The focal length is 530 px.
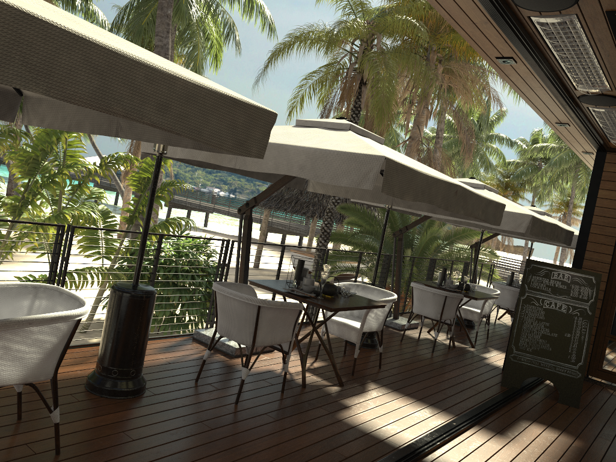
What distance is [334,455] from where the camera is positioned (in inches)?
132

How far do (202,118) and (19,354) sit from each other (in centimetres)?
145

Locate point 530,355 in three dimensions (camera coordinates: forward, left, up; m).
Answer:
(5.72, -2.39, -1.44)

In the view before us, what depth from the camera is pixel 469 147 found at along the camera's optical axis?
15951 mm

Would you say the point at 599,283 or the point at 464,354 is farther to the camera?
the point at 464,354

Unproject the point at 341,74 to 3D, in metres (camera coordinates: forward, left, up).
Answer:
(15.24, -0.97, 4.17)

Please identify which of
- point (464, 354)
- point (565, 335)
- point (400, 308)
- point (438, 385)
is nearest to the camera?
point (438, 385)

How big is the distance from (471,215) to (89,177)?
8.29m

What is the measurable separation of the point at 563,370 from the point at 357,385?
2376mm

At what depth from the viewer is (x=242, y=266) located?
17.3 feet

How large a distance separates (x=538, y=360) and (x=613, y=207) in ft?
8.24

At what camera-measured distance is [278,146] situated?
3.61m

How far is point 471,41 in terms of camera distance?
13.4ft

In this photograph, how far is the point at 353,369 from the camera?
5.05 meters

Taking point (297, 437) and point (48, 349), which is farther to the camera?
point (297, 437)

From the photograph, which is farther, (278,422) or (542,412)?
(542,412)

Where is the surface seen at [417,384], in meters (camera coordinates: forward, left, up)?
(5.17, -1.06, -1.59)

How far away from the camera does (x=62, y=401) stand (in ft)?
10.9

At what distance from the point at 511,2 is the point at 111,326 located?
329 cm

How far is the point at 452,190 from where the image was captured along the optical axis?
396 cm

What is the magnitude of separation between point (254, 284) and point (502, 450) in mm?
2342

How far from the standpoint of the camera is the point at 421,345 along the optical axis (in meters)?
6.92

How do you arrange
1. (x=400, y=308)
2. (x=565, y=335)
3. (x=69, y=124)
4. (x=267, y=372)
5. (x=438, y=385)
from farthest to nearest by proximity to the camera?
(x=400, y=308)
(x=565, y=335)
(x=438, y=385)
(x=267, y=372)
(x=69, y=124)
